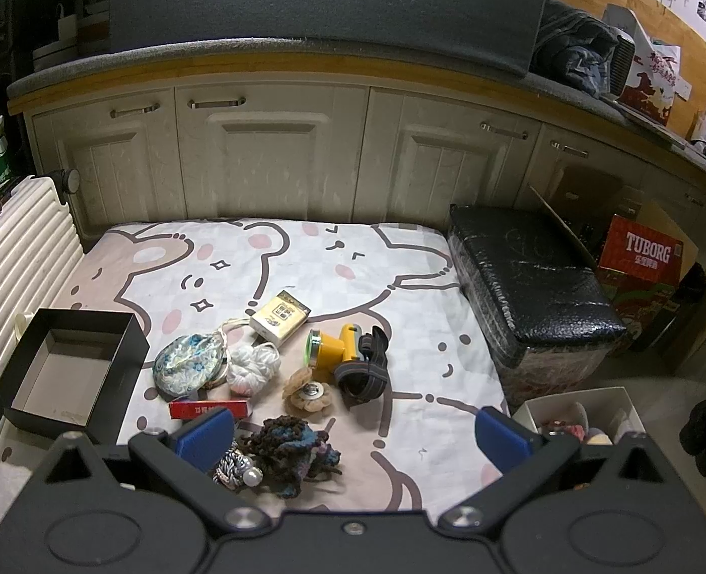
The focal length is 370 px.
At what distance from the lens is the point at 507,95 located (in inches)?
22.85

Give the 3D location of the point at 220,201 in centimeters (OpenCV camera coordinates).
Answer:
(-27.2, -17.8, 72.3)

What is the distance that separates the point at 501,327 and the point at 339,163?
420mm

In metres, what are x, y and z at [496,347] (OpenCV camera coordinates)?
(0.218, 0.090, 0.535)

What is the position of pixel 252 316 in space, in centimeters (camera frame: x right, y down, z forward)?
(-13.9, 4.0, 50.3)

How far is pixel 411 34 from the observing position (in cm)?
49.4

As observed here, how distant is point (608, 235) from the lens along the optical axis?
1.932ft

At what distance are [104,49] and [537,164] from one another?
0.902 meters

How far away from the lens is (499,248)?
2.070ft

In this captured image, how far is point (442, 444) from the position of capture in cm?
42.3

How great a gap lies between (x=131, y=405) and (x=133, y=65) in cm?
54.6

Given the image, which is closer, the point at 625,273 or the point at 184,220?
the point at 625,273

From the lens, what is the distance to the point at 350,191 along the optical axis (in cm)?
73.2

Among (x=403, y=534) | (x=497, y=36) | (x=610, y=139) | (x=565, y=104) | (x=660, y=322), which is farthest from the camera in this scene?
(x=660, y=322)

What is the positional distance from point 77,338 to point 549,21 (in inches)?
42.81

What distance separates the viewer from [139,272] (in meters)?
0.599

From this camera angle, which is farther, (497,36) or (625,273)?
(625,273)

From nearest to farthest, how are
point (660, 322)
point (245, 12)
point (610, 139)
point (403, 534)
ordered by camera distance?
point (403, 534)
point (245, 12)
point (610, 139)
point (660, 322)

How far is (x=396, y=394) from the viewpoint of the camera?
472mm

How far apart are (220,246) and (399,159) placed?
37.6cm

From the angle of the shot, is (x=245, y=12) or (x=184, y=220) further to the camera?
(x=184, y=220)

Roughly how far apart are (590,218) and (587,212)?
19mm

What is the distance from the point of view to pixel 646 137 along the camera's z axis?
60.1 cm
